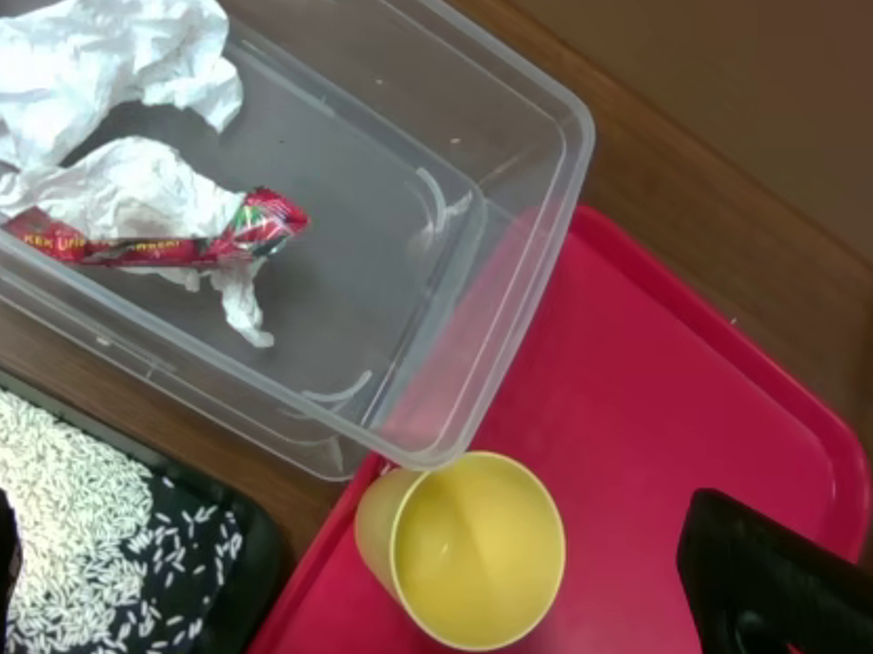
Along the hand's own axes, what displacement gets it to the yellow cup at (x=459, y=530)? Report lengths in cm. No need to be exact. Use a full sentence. The three-part move needed to put the fingertips on the yellow cup at (x=459, y=530) is 5 centimeters right, 18 centimeters down and 17 centimeters forward.
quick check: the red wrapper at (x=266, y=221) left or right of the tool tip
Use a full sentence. Compared with the jaws, the red wrapper at (x=266, y=221) is off to the left.
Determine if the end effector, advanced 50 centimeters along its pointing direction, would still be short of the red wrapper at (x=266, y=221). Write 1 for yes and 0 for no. 0
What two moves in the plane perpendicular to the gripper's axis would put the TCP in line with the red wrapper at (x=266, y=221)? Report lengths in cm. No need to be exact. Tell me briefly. Move the gripper 4 centimeters left and 4 centimeters down.
